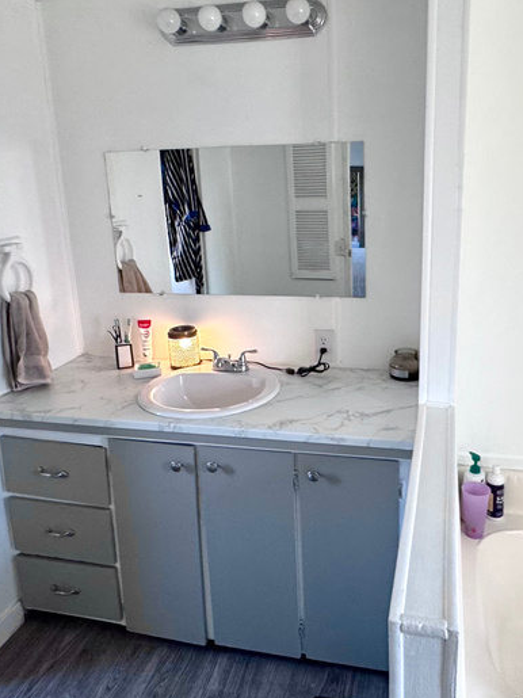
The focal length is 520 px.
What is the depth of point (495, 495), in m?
1.633
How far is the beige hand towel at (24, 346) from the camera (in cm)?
184.2
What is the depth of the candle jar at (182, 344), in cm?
205.7
